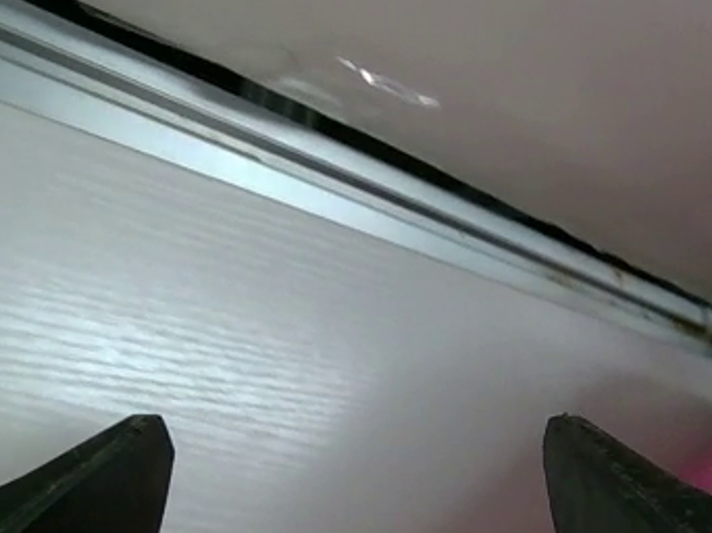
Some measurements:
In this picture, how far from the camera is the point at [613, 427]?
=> 0.358m
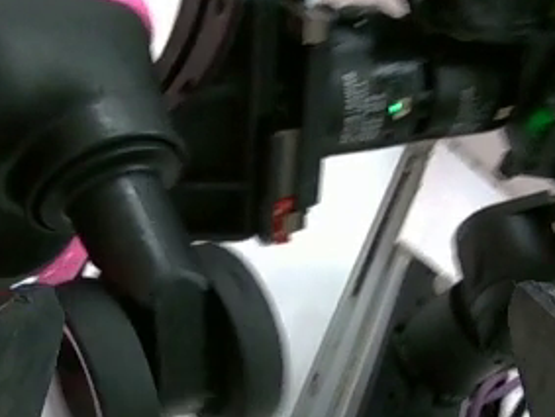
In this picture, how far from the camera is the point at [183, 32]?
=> 0.302m
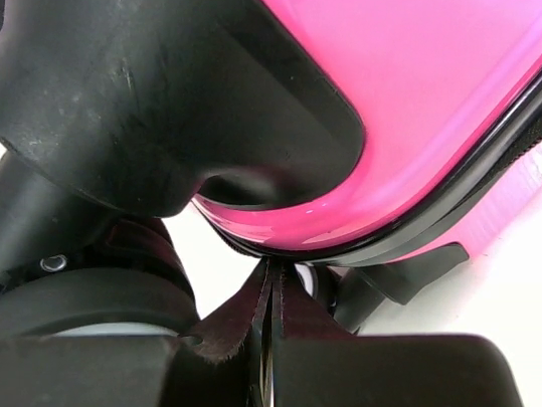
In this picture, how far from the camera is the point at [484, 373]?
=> 0.030m
